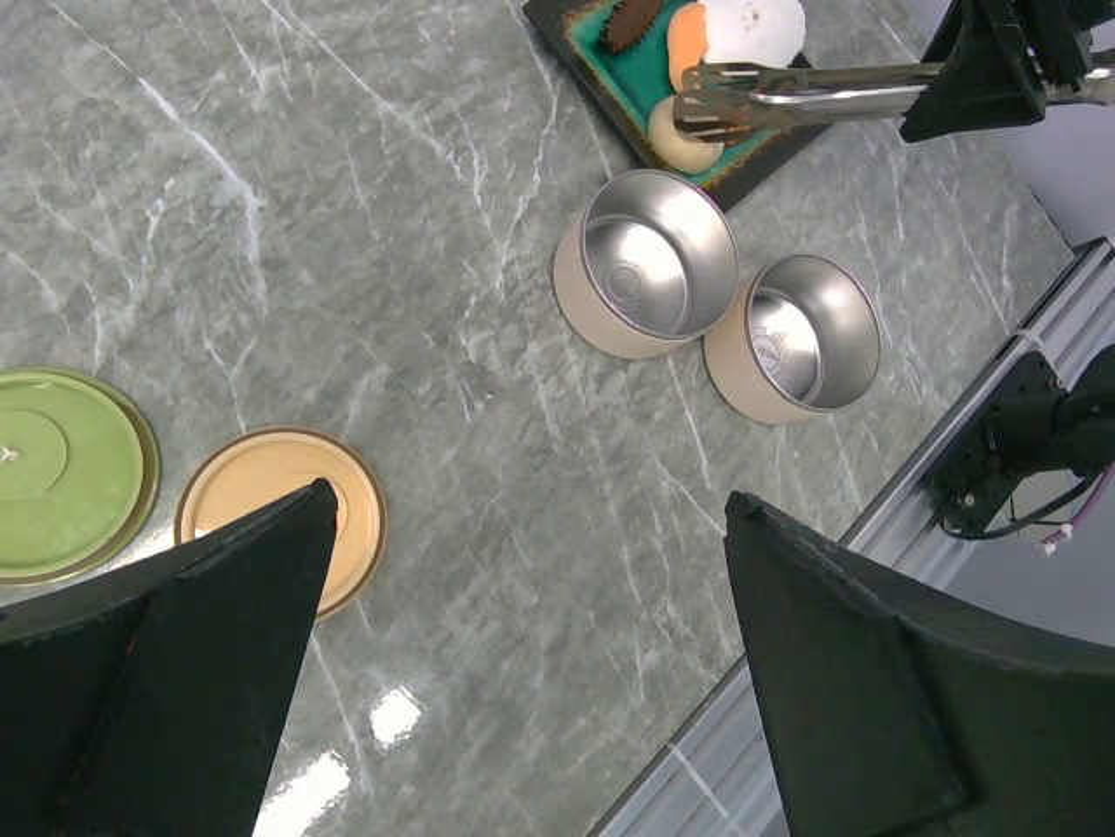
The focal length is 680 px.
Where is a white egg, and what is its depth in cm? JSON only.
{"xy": [750, 30], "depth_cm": 54.6}
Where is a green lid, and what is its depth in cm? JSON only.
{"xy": [72, 454], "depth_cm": 35.6}
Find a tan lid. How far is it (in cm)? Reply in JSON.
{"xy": [262, 466], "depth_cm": 38.7}
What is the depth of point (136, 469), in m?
0.362
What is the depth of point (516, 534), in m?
0.442
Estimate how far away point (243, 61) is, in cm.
43.2
